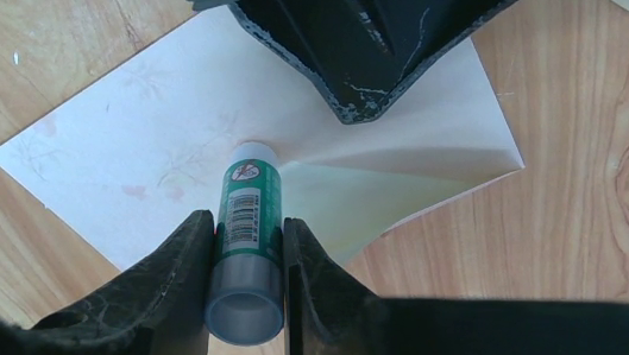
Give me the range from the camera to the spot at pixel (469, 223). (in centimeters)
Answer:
About 21.5 centimeters
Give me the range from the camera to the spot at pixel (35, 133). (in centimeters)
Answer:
About 17.0 centimeters
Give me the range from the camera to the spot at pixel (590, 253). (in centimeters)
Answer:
About 23.1 centimeters
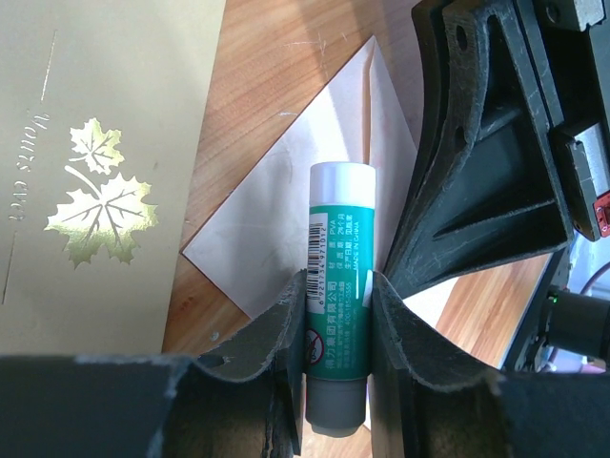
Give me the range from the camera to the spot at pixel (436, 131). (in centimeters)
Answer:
About 15.8 centimeters
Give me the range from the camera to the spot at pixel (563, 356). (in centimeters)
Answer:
About 43.8 centimeters
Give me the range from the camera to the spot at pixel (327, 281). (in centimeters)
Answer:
About 11.2 centimeters
